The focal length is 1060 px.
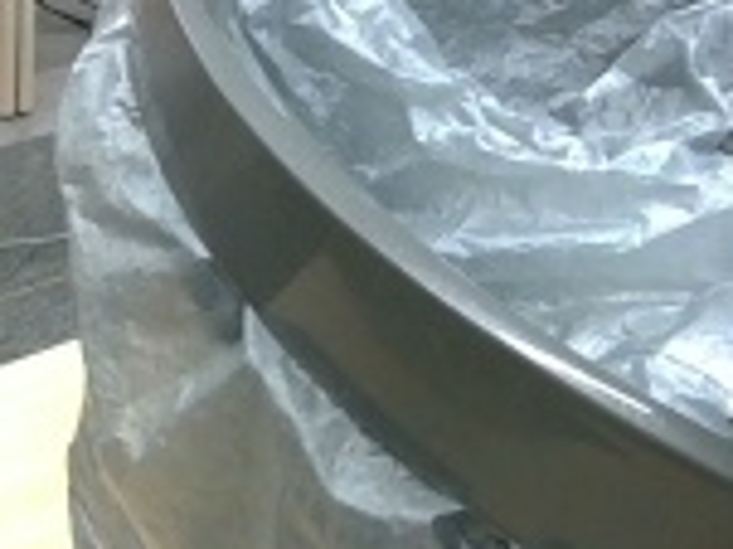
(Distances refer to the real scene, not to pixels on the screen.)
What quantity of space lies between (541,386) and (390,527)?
0.03 m

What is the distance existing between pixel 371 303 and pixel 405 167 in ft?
0.32

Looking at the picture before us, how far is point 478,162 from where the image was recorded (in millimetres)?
203

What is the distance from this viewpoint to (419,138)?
0.660 ft

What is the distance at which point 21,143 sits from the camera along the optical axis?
169.8 cm

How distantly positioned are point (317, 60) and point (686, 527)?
0.12 meters

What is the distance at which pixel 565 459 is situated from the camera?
11.6 centimetres

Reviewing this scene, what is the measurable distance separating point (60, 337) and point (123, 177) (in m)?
1.28

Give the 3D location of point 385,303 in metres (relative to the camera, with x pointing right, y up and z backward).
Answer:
(0.002, -0.003, -0.106)

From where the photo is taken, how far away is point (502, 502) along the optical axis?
0.12m

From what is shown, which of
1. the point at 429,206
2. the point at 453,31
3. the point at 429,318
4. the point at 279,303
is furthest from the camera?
the point at 453,31

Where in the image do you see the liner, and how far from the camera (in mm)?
(682, 123), 281 mm

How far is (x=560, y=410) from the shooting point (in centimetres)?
11.4

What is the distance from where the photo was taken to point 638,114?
0.934 feet

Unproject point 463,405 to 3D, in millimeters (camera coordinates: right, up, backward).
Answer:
(10, -14, -119)

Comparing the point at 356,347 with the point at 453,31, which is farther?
the point at 453,31

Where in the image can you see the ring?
(390, 298)

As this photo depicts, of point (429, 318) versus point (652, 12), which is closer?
point (429, 318)

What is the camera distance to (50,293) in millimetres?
1432
